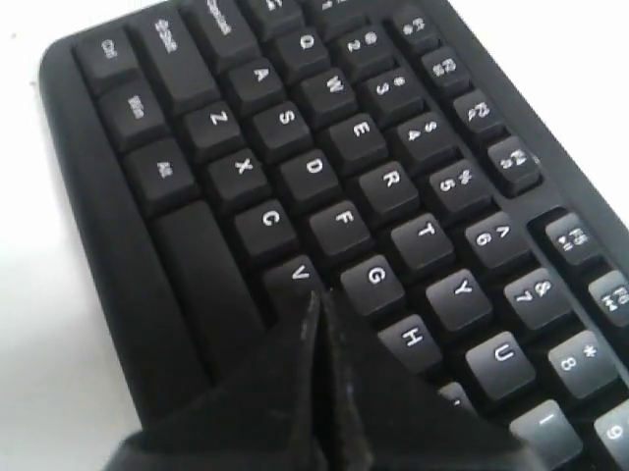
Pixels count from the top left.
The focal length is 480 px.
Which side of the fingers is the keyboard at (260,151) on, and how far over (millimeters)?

left 17 mm

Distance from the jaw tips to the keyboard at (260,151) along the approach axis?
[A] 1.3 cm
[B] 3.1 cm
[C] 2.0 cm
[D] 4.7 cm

[D]

